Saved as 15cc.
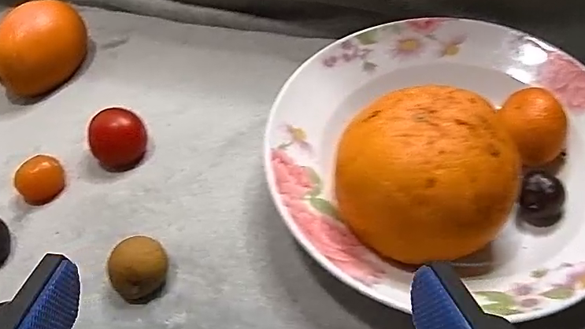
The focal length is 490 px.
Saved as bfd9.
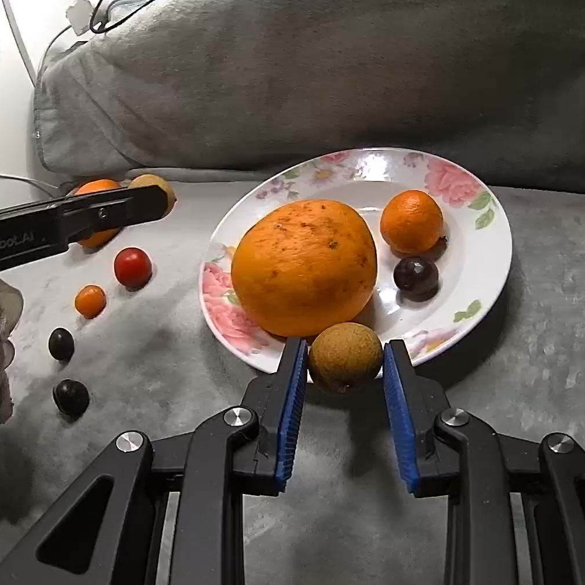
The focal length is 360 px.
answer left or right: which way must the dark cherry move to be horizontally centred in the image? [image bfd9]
Left.
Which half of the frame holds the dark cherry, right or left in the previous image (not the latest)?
Right.
